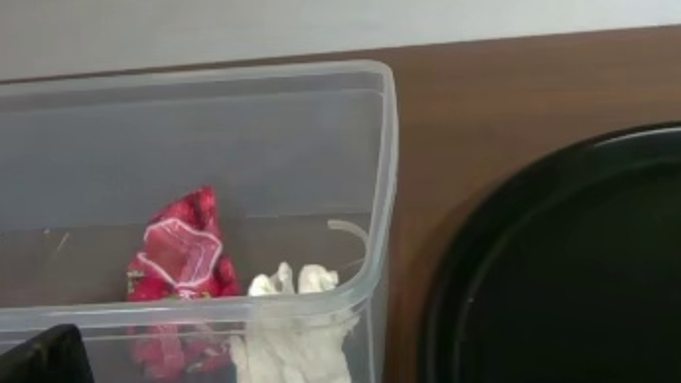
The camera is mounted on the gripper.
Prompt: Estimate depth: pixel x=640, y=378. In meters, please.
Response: about 0.274 meters

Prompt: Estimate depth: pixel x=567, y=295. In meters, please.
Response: about 0.319 meters

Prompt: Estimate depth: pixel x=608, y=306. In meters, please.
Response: about 0.309 meters

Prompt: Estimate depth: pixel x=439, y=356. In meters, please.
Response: about 0.292 meters

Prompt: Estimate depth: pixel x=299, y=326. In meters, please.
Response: about 0.234 meters

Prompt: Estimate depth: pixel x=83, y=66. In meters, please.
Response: about 0.670 meters

